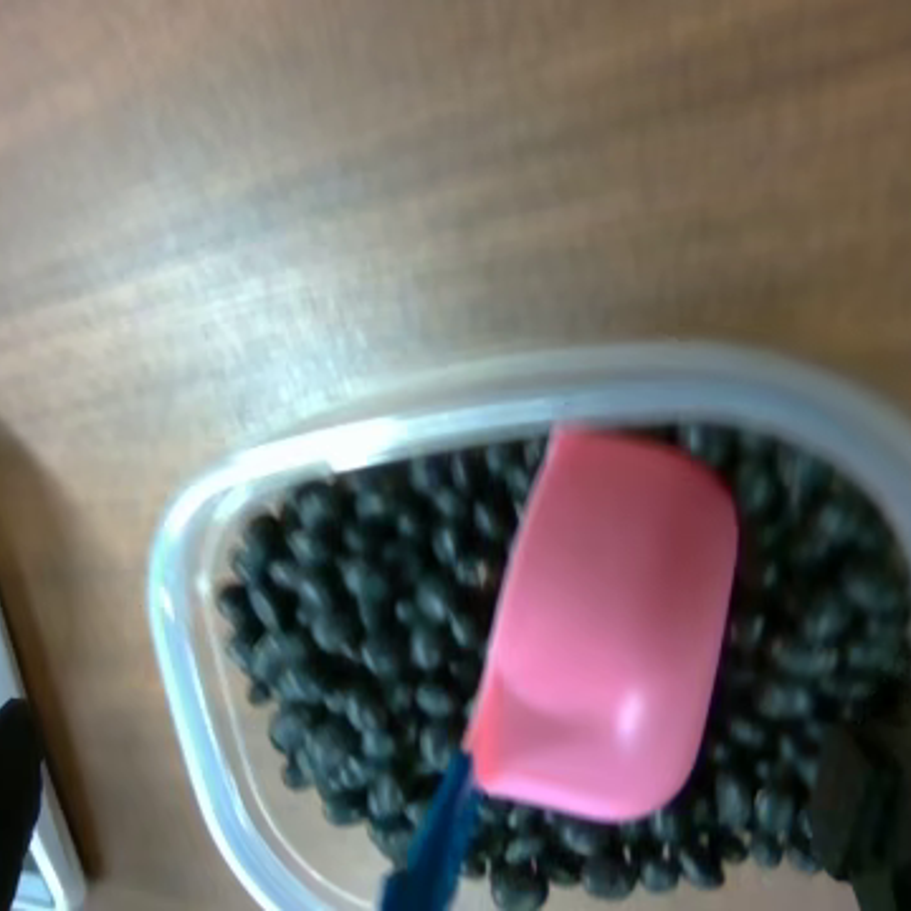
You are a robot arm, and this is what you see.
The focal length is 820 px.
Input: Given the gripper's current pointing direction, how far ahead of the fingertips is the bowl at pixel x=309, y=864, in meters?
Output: 0.060 meters.
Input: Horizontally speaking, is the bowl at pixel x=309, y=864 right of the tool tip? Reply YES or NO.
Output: NO.
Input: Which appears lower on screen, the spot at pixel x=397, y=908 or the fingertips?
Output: The spot at pixel x=397, y=908.
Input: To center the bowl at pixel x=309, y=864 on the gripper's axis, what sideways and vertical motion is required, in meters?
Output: 0.030 meters to the left, 0.093 meters down.
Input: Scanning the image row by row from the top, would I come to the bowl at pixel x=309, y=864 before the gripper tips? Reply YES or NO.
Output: NO.
